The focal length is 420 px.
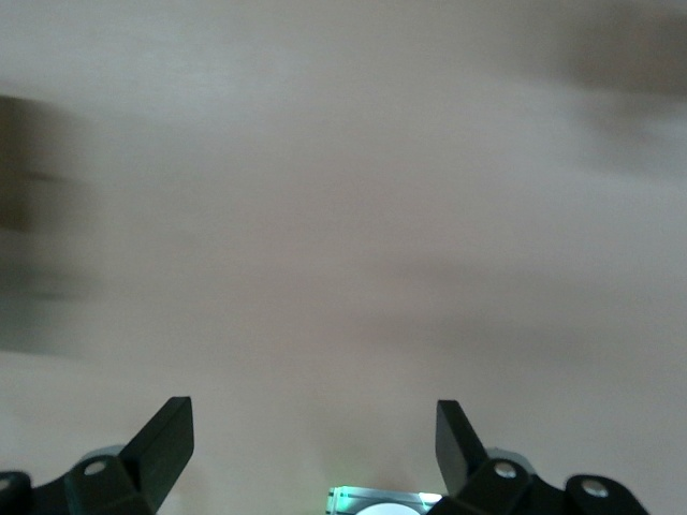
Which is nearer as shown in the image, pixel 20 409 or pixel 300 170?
pixel 300 170

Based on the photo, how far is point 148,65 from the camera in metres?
0.516

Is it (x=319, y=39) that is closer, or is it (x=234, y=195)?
(x=319, y=39)

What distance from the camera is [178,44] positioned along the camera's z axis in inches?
20.09

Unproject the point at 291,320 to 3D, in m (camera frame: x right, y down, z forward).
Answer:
(-0.080, 0.089, 0.608)

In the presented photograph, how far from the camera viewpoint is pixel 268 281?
1.943 ft

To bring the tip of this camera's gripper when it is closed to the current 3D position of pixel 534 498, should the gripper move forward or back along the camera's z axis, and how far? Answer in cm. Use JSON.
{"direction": "back", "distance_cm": 6.5}

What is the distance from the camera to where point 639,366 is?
639mm

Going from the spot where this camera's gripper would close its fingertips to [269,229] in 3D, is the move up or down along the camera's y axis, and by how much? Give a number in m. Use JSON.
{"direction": "up", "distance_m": 0.101}

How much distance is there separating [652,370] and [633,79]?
1.422 ft

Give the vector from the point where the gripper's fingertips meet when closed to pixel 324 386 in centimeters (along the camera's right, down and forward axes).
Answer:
(-2.2, 13.7, 47.5)

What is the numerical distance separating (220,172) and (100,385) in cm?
38.2

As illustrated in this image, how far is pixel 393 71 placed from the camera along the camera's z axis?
52.3cm

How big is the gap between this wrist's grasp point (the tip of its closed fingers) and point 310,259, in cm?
42.7

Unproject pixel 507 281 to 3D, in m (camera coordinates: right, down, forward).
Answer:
(0.233, 0.032, 0.599)

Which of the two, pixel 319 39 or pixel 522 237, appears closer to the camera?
pixel 319 39

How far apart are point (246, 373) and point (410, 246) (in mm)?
313

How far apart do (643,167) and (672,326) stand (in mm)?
251

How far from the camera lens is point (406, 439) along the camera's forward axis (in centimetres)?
66.6

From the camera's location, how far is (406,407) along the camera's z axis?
65.1cm

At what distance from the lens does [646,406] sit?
65.8cm

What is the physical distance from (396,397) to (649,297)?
1.331ft

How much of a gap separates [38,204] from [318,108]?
40.1 centimetres

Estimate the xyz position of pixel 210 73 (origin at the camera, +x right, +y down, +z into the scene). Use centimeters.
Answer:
(-17.0, -23.4, 51.9)

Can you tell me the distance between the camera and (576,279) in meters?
0.600
